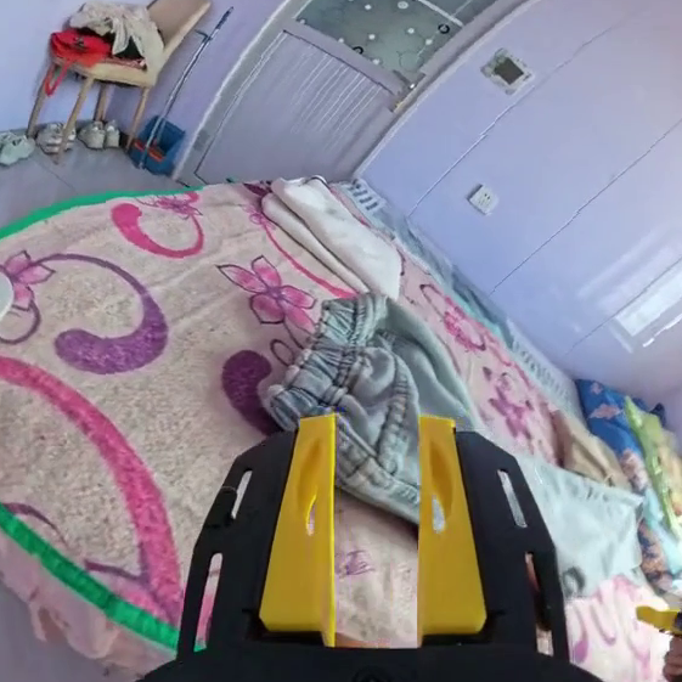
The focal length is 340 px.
1. Pick the farther one: pixel (365, 399) or pixel (359, 168).
pixel (359, 168)
2. Pick the farther one: pixel (204, 254) or pixel (361, 129).
pixel (361, 129)
3. Pick the farther one: pixel (269, 599) or pixel (497, 426).
pixel (497, 426)
4. I'd like the distance from the camera to pixel (129, 520). I need it in m. Just the number.
0.17
